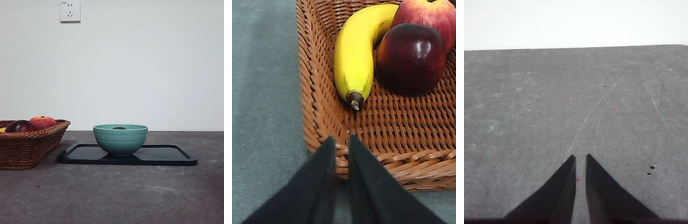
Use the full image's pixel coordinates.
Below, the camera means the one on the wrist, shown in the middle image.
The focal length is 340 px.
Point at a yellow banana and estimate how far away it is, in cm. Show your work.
Location: (356, 52)
Endpoints: (335, 44), (373, 56)
Apparent size = √((373 − 335)² + (56 − 44)²) = 40 px
True size ≈ 4.0 cm
Depth = focal length × true size ÷ apparent size = 340 × 4.0 ÷ 40 = 34.0 cm
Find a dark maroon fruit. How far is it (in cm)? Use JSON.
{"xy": [410, 57], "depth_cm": 29.6}
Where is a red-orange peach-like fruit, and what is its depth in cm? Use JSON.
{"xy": [430, 13], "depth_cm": 33.9}
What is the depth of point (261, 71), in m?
0.362
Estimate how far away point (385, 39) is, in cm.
31.6
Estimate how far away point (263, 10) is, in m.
0.490
